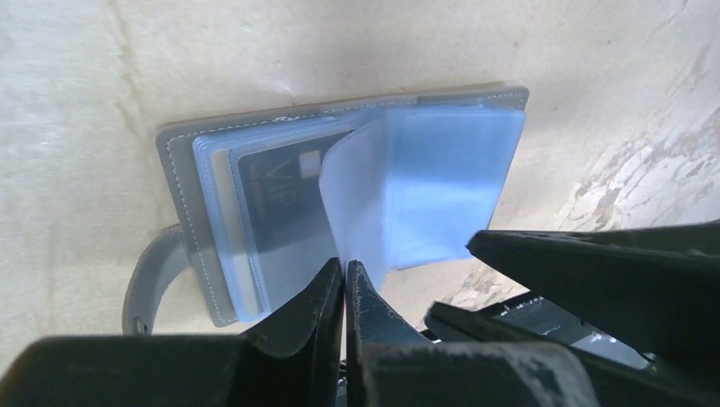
Depth-wise, point (156, 64) or point (317, 344): which comes first? Reply in plain English.

That would be point (317, 344).

From where this photo was taken, how far away is point (503, 236)? [cm] Reply in plain English.

Roughly 13.1 centimeters.

Point (526, 81) or point (431, 81): which one is nearer the camera? Reply in plain English.

Point (431, 81), by the look of it.

Taking 32 centimeters as the threshold, is point (227, 318) beyond it from the camera? Answer yes or no.

No.

Camera distance of point (456, 74)? [cm] Reply in plain English.

Close to 16.2 centimeters.

Q: distance between point (317, 344) and point (431, 81)? [cm] Reply in plain English.

They're about 12.3 centimeters apart.

